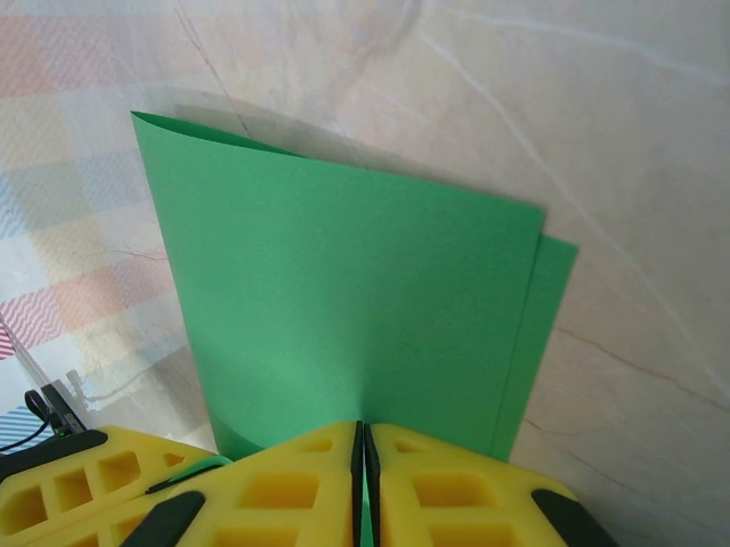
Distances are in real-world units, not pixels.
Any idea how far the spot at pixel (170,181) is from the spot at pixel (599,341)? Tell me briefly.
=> Around 93mm, point to point.
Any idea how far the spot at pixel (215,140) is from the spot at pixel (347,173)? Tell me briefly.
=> Around 36mm, point to point.
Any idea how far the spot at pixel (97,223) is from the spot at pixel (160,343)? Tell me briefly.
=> Around 50mm, point to point.
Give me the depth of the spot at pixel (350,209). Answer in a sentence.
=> The depth is 70mm.
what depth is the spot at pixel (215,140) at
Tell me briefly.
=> Maybe 89mm.
